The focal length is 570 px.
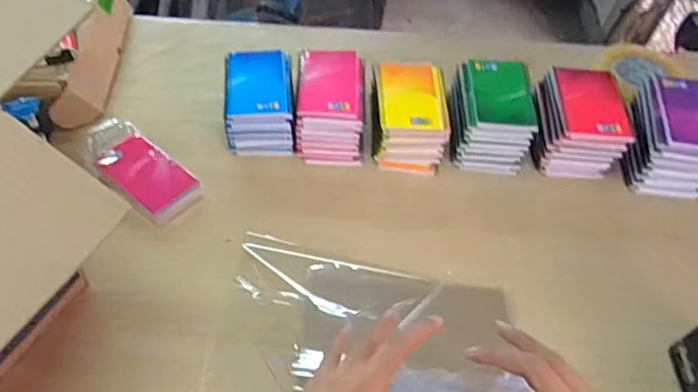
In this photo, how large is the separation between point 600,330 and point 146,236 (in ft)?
2.076

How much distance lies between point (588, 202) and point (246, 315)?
54.0 centimetres

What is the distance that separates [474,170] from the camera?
35.27 inches

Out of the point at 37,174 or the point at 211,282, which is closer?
the point at 37,174

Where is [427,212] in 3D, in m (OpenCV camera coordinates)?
(0.107, 0.025, 0.826)

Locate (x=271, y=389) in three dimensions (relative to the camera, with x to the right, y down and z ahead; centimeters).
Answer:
(-9.2, 22.6, 64.3)

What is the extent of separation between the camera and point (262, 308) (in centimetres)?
70.4

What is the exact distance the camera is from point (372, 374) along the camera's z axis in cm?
41.7

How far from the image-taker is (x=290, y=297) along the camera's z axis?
717 millimetres

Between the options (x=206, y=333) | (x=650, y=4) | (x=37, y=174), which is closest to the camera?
(x=37, y=174)

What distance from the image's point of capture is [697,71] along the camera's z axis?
1104 millimetres

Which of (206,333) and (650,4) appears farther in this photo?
(650,4)

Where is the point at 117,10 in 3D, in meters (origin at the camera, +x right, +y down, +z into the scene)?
(-0.434, -0.344, 1.028)

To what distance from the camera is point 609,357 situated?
77.7cm

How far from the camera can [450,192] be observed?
0.858 metres

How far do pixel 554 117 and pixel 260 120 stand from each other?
0.425 metres

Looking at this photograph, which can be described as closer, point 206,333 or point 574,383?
point 574,383

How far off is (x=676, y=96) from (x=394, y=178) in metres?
0.452

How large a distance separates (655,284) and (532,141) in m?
0.263

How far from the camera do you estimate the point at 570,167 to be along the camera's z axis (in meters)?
0.884

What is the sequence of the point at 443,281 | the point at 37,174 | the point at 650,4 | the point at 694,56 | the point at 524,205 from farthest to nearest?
the point at 650,4
the point at 694,56
the point at 524,205
the point at 443,281
the point at 37,174

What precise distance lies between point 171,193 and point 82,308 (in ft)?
0.657

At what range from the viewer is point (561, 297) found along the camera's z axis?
824 millimetres
